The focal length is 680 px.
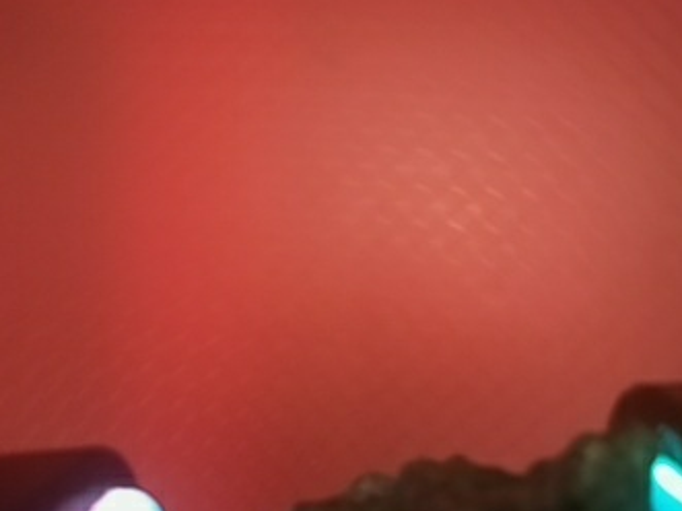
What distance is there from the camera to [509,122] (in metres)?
0.22

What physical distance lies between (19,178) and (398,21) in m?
0.14

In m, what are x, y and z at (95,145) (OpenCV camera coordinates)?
(-0.085, -0.038, 0.237)

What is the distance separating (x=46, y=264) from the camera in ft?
0.79

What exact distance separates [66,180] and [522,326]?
0.16 metres

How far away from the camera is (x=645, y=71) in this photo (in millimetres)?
216

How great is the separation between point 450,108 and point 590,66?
0.05m

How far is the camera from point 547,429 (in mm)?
222

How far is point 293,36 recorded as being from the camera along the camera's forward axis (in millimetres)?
229

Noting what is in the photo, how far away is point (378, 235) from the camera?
0.23 meters

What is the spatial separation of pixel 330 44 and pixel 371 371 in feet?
0.36

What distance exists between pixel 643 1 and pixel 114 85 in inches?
7.13

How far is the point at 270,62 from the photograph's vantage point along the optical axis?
9.06 inches

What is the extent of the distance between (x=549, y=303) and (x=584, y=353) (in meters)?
0.02

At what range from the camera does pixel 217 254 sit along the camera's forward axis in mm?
233

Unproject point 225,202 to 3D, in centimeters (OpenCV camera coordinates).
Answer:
(-3.9, -1.8, 23.3)

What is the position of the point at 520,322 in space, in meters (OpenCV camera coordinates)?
(0.059, 0.022, 0.222)

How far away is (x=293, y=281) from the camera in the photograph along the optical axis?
9.07 inches
